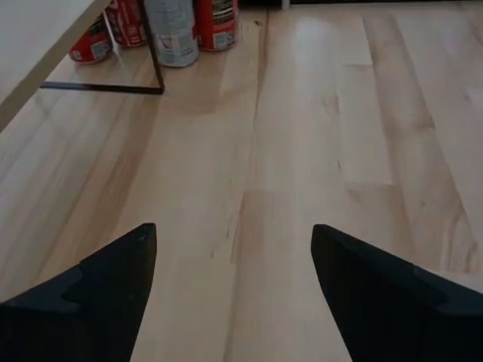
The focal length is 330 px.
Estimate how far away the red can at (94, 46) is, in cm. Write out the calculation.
Physical size ≈ 6.0 cm
Opposite edges: (79, 63), (108, 31)
Size in pixels = sqrt((108 - 79)^2 + (63 - 31)^2) = 43 px
Depth = focal length * physical size / size in pixels = 330 * 6.0 / 43 = 46.0 cm
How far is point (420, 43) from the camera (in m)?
0.417
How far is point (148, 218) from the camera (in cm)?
29.6
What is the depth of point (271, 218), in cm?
28.4
